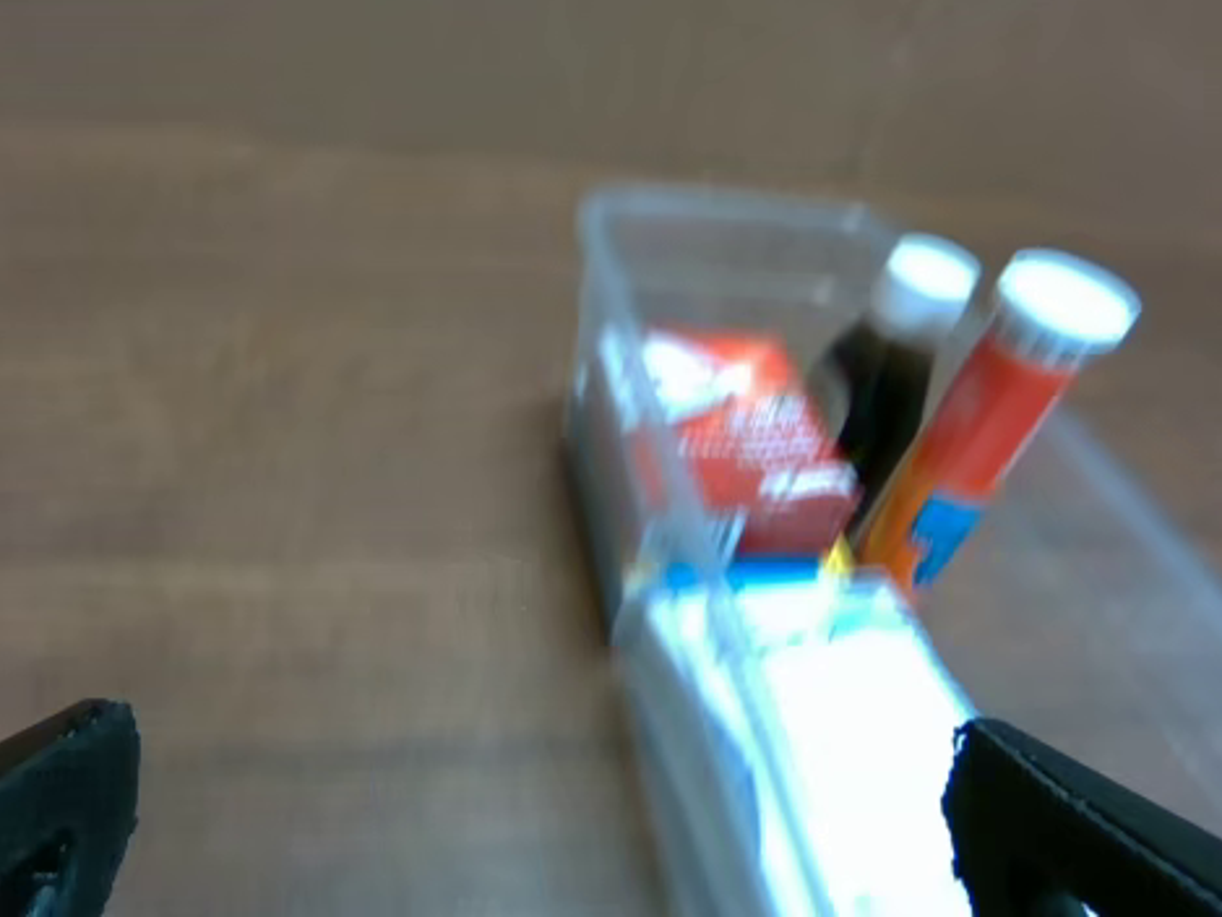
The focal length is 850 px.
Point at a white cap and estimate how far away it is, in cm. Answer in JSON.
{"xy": [934, 269], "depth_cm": 28.3}
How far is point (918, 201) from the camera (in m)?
0.637
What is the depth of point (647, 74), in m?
0.581
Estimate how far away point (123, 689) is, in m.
0.252
